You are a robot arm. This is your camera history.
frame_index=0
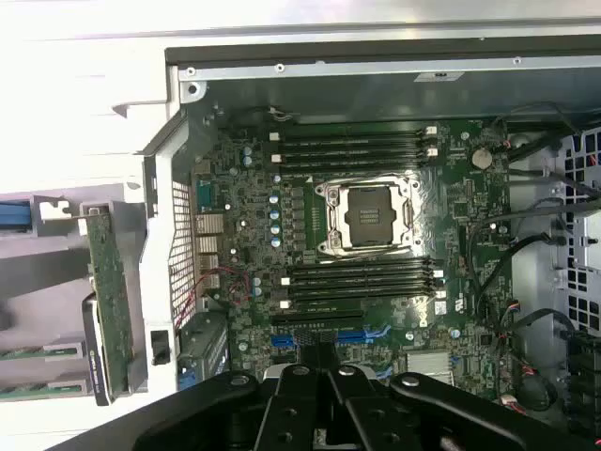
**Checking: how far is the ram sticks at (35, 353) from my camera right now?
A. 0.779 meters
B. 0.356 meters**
B

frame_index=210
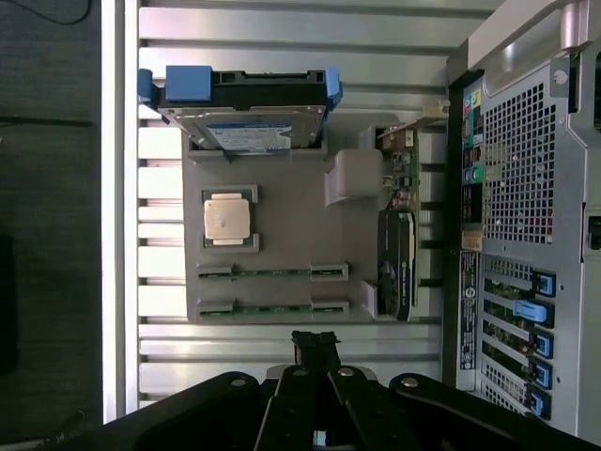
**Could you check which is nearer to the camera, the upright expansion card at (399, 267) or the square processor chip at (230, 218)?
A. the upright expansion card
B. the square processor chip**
A

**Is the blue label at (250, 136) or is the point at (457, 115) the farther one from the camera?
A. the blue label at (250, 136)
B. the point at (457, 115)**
B

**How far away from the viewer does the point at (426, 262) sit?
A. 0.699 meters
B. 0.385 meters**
B

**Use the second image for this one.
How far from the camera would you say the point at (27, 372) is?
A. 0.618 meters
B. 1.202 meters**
B

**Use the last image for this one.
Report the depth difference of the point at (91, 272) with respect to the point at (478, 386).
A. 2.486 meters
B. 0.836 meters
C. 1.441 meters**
B

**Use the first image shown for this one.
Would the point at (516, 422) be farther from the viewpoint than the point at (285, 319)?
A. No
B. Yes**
A

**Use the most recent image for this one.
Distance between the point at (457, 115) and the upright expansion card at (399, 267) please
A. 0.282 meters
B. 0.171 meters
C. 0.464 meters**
B

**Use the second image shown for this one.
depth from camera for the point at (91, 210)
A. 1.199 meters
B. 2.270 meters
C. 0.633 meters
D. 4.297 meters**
A

